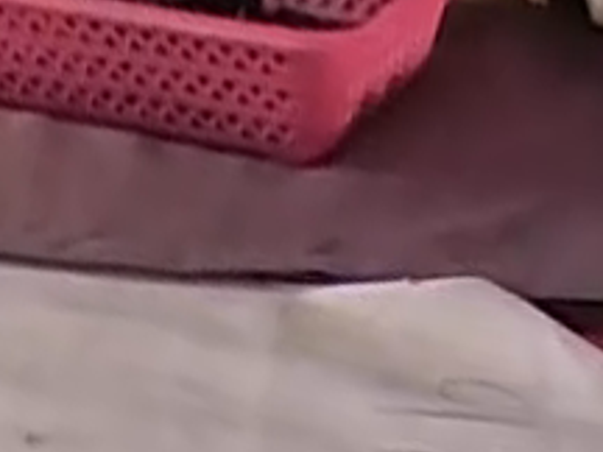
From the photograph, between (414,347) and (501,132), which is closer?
(414,347)

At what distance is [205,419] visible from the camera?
0.559 metres

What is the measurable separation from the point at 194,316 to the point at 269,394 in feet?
0.194

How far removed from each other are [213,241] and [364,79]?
0.366ft

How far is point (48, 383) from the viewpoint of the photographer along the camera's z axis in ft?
1.900

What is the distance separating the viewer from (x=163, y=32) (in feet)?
2.333

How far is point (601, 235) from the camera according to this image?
24.17 inches

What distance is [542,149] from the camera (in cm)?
68.6

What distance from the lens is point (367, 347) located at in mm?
577

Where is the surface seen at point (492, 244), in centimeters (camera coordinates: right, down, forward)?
(7.1, 0.7, 61.8)

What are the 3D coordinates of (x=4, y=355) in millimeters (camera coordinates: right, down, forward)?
(-110, 48, 596)

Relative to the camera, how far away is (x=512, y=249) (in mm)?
612

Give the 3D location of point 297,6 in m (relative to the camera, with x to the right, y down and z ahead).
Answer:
(-0.002, -0.107, 0.804)

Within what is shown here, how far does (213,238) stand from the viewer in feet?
2.119

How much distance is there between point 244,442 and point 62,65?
0.276 m

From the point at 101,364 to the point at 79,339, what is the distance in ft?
0.066

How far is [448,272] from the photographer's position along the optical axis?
610mm

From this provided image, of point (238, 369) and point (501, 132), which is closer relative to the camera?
point (238, 369)

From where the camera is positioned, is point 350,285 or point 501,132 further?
point 501,132

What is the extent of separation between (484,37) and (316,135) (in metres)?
0.081

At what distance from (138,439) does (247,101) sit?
0.199 m
